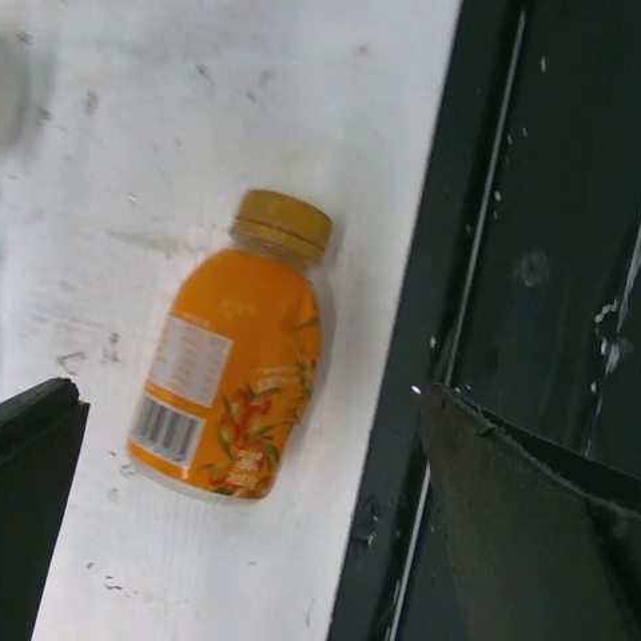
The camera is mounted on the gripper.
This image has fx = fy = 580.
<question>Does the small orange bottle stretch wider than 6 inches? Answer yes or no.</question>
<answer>no</answer>
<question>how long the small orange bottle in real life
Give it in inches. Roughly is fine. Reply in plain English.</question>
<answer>I'd put the small orange bottle at 5 inches.</answer>
